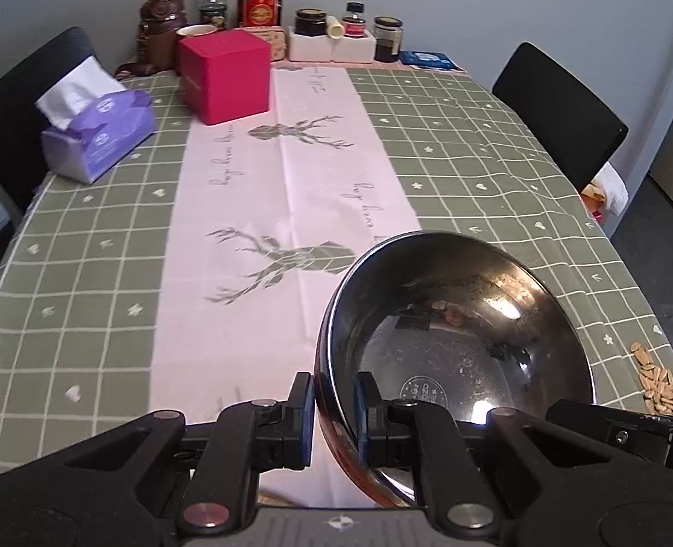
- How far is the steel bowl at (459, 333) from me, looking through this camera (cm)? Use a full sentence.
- The range from the camera to the steel bowl at (459, 333) is 20.1 cm.
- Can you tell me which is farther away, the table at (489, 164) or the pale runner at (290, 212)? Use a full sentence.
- Of the table at (489, 164) and the pale runner at (290, 212), the one farther from the camera is the table.
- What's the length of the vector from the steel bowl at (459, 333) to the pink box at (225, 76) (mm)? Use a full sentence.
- Going straight from the steel bowl at (459, 333) to the pink box at (225, 76) covers 581 mm.
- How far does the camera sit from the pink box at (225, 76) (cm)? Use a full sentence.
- From where the picture was taken, the pink box at (225, 76) is about 62.5 cm away.
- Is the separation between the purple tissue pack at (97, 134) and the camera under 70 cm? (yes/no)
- Yes
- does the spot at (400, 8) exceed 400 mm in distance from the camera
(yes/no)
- Yes
